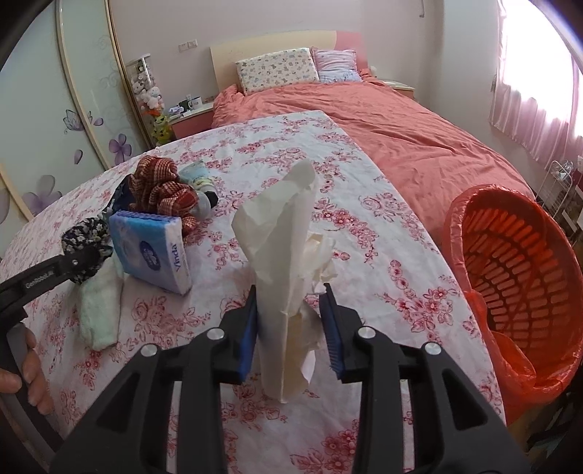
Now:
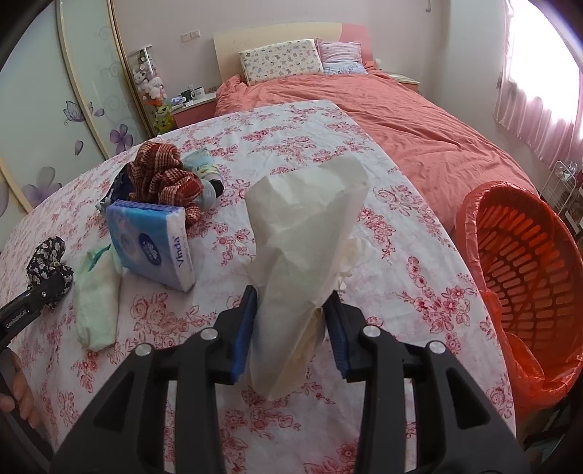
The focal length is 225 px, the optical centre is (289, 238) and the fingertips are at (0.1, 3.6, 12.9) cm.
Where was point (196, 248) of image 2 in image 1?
[192, 255]
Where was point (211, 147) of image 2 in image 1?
[206, 160]
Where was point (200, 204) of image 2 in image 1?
[196, 214]
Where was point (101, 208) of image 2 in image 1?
[103, 217]
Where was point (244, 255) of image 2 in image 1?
[236, 261]
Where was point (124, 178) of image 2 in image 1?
[125, 189]
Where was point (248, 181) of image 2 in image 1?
[241, 192]
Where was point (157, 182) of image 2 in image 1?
[156, 194]
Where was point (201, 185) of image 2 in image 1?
[196, 197]
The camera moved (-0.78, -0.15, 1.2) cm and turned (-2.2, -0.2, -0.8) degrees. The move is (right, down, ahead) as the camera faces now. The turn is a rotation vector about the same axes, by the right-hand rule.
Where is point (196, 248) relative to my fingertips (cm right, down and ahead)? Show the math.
Match in image 1: (192, 255)
Lens distortion: small
Corrected for the turn = (192, 255) rotated by (2.2, 0.2, 0.8) degrees = (193, 245)
Disparity in x = 193 − 196 = -3 px, too small to triangulate
Depth by eye ≈ 15.9 cm
Right of the camera ≈ -7.1 cm
Down from the camera ≈ 0.8 cm
Offset = (right, down, depth) − fingertips = (-7.1, 0.8, 15.9) − (0.1, 3.6, 12.9) = (-7.2, -2.8, 3.0) cm
Between the fingers? no
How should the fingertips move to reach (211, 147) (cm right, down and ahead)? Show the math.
Match in image 1: (206, 160)
Lens distortion: too large to triangulate
Depth by eye ≈ 26.3 cm
Right of the camera ≈ -10.2 cm
Down from the camera ≈ -11.8 cm
Offset = (right, down, depth) − fingertips = (-10.2, -11.8, 26.3) − (0.1, 3.6, 12.9) = (-10.3, -15.4, 13.4) cm
Between the fingers? no
